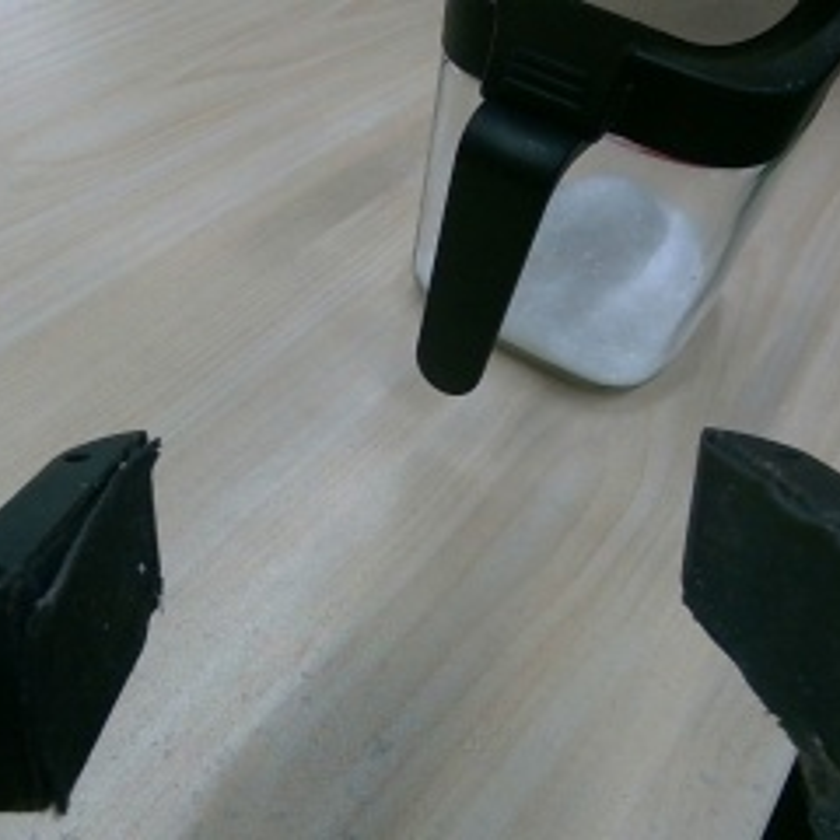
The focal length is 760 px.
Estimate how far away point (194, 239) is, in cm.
22.1
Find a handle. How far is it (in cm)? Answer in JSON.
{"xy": [516, 148], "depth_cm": 12.8}
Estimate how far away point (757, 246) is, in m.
0.236
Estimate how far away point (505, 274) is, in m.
0.140
